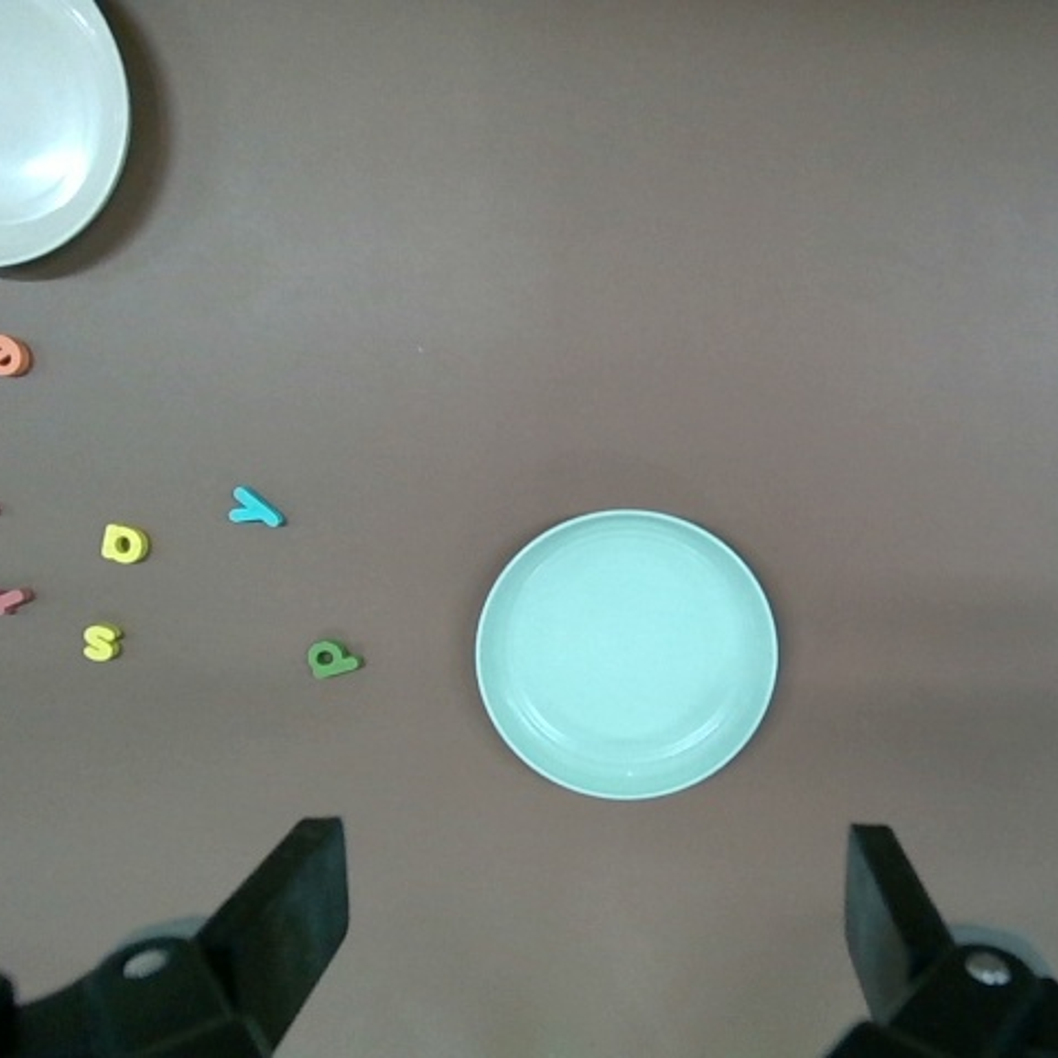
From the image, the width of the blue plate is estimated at 20 cm.
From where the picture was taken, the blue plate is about 58 cm away.
